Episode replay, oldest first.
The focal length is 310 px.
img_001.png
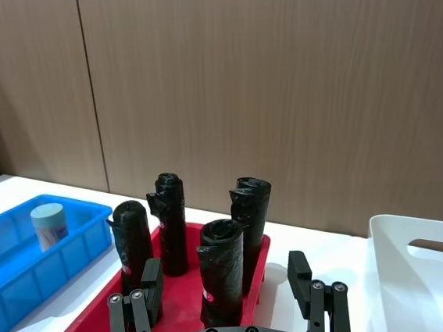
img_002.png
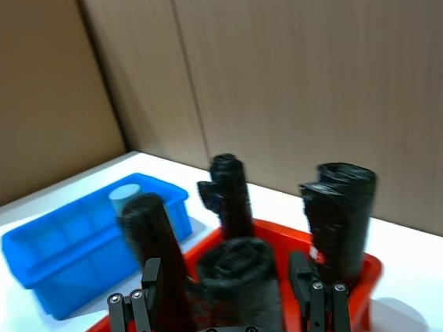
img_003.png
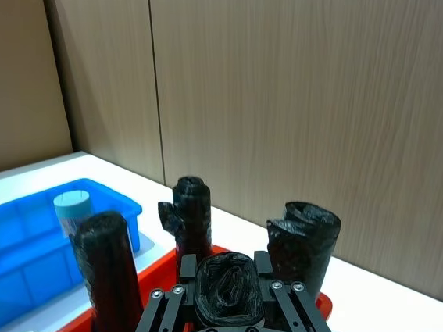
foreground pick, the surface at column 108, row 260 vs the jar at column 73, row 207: the surface at column 108, row 260
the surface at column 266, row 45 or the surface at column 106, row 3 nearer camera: the surface at column 266, row 45
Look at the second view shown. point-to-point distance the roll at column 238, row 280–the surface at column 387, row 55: 32 centimeters
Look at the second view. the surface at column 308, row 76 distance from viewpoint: 43 centimeters
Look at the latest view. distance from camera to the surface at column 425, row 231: 36 centimeters
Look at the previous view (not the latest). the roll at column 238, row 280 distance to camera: 16 centimeters
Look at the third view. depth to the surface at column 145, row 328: 12 centimeters
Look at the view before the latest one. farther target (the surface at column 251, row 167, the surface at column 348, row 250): the surface at column 251, row 167
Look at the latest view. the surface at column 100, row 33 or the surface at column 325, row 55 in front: the surface at column 325, row 55
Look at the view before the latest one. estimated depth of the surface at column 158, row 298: 14 centimeters
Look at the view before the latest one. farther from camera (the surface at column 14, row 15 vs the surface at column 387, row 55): the surface at column 14, row 15
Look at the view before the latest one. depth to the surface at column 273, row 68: 47 centimeters
